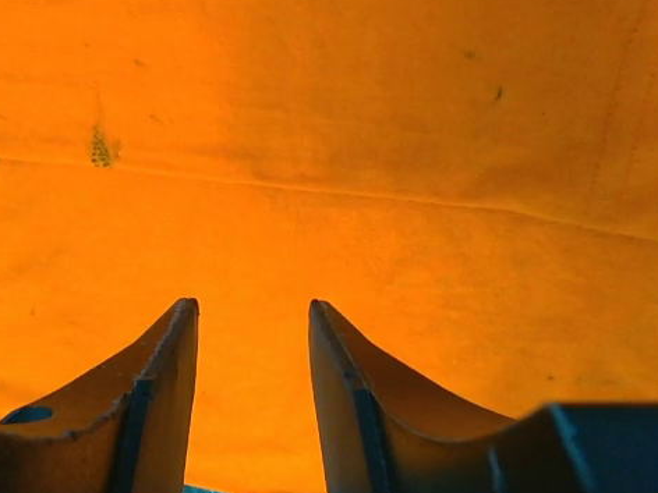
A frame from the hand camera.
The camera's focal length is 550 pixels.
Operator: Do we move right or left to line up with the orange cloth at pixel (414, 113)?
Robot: Right
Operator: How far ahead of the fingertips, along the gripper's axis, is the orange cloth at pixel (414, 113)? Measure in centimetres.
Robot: Approx. 5.3cm
